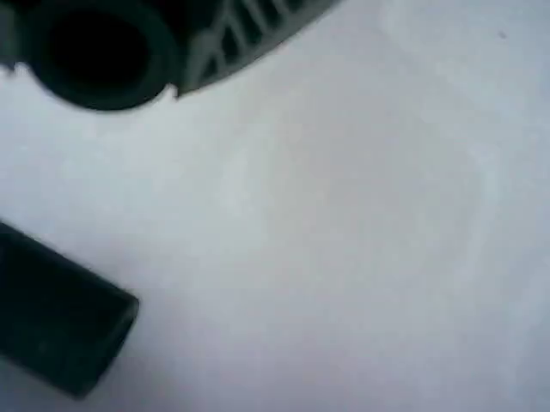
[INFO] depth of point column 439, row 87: 16.4 centimetres
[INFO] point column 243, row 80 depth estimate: 16.6 centimetres
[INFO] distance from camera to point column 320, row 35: 15.7 centimetres
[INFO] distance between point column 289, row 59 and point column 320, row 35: 1.5 centimetres
